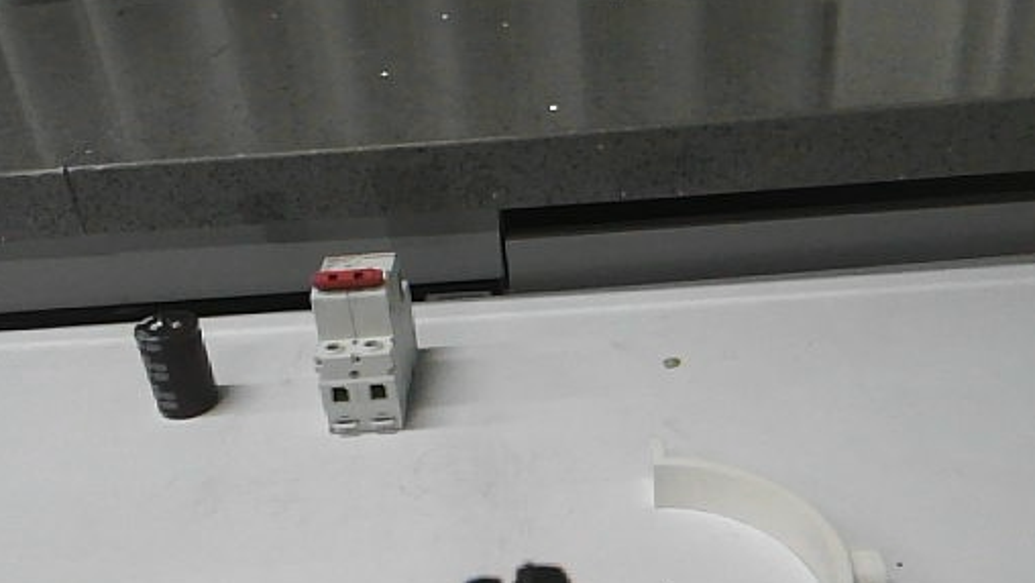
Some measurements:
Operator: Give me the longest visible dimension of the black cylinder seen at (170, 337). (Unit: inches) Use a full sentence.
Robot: The object referred to as the black cylinder seen at (170, 337) is roughly 2.0 inches long.
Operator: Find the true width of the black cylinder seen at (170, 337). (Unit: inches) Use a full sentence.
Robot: The physical width of the black cylinder seen at (170, 337) comes out to 1.1 inches.
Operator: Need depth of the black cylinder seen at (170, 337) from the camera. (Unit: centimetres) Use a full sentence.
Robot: In camera coordinates, the black cylinder seen at (170, 337) has a depth of 47.6 centimetres.
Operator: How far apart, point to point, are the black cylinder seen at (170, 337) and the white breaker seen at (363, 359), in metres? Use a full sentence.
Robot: The Euclidean distance from the black cylinder seen at (170, 337) to the white breaker seen at (363, 359) measures 0.099 metres.
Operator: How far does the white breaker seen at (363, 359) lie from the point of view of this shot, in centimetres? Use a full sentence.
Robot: Measured from the camera, the white breaker seen at (363, 359) is 45.1 centimetres away.
